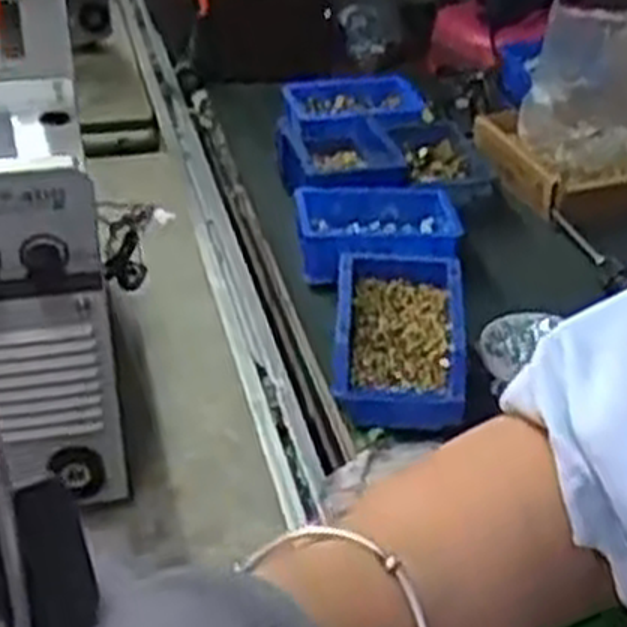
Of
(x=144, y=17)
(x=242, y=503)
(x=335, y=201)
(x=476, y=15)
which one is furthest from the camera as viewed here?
(x=476, y=15)

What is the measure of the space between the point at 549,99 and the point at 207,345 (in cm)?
50.8

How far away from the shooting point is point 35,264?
734 millimetres

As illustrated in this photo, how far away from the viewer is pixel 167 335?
3.433ft

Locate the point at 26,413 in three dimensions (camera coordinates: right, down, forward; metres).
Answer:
(-0.189, 0.066, 0.799)

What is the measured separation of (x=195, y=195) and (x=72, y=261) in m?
0.63

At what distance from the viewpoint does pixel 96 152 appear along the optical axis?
1.40 meters

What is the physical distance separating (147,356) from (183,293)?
0.434ft

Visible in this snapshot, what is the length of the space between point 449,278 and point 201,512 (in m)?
0.28

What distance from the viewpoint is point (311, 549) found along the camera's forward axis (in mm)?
326

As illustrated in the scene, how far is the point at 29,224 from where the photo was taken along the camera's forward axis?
72.3cm

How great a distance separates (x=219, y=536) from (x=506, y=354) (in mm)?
289

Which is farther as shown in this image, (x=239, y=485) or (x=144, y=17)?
(x=144, y=17)

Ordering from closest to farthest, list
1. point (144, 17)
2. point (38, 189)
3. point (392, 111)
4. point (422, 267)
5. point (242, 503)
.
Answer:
point (38, 189)
point (242, 503)
point (422, 267)
point (392, 111)
point (144, 17)

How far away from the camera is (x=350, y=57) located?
2863 mm

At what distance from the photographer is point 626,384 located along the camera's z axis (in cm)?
34.6

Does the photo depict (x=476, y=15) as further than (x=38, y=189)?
Yes

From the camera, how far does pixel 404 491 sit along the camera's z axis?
1.166ft

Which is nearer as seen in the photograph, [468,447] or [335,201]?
[468,447]

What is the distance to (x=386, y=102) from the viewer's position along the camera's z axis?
133.9cm

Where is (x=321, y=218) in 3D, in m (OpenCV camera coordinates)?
(0.008, -0.091, 1.136)

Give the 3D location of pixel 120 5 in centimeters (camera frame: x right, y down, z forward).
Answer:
(-25.8, -41.4, 163.1)

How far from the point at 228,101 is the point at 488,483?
45.05 inches
